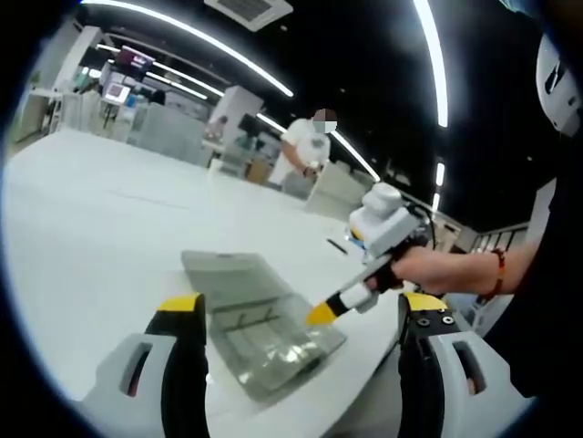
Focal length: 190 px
- how far away is the spot at pixel column 220, row 247 from the camera in this shot
(in centimeters)
- About 40.1 centimetres.
- does the spot at pixel column 295, row 110 exceed 300 centimetres in distance from the camera
(Y/N)
- Y.
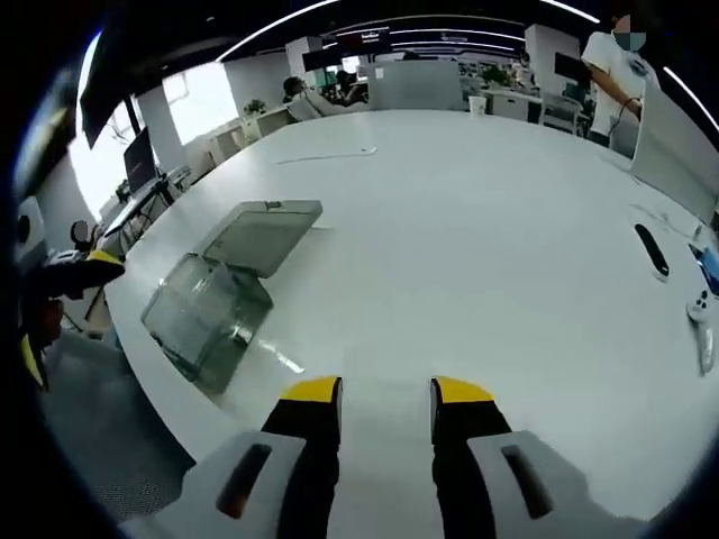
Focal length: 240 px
- how far away is the spot at pixel column 307, row 156 from the camera in this shot
(in centimeters)
- About 53.5 centimetres.
- does the spot at pixel column 388, row 327 exceed 9 centimetres in distance from the camera
(Y/N)
- Y.
